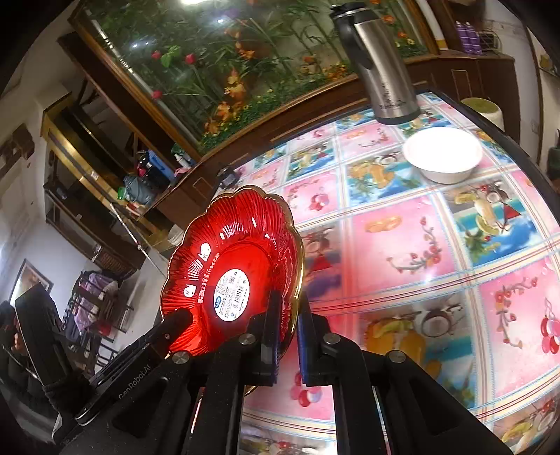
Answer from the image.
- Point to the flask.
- <382, 67>
